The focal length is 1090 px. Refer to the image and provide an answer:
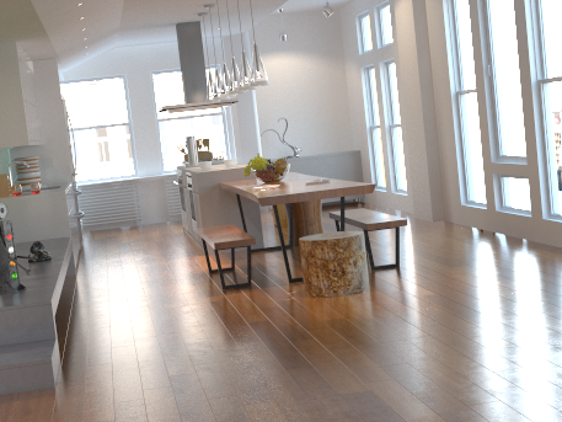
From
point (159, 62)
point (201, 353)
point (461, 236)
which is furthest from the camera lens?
point (159, 62)

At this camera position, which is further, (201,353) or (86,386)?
(201,353)

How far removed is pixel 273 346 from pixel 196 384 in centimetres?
82

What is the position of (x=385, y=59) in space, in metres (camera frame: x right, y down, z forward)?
(1.26, -1.83, 13.27)

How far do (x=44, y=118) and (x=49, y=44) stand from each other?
1895 millimetres

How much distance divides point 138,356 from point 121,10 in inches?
220

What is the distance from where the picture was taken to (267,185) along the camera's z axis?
29.6ft

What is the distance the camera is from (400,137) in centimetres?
1331

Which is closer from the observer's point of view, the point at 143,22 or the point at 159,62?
the point at 143,22

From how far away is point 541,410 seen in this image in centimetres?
430

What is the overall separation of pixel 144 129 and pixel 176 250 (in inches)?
168

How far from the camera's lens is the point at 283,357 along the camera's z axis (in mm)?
5764

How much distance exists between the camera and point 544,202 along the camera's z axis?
905 centimetres

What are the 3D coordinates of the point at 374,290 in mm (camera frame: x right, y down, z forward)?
(649, 558, 7604)

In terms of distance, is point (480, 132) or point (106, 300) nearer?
point (106, 300)

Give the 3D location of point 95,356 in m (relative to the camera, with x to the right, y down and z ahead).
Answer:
(-1.09, 0.85, 6.34)

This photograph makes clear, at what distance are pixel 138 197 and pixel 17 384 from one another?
1001 cm

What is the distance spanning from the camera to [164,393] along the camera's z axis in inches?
206

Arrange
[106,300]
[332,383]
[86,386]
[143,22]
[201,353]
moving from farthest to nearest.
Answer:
1. [143,22]
2. [106,300]
3. [201,353]
4. [86,386]
5. [332,383]

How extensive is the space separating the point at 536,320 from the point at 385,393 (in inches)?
61.1

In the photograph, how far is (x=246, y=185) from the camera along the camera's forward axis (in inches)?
390

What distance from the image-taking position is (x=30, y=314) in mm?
6161

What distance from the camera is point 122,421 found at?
4794 mm
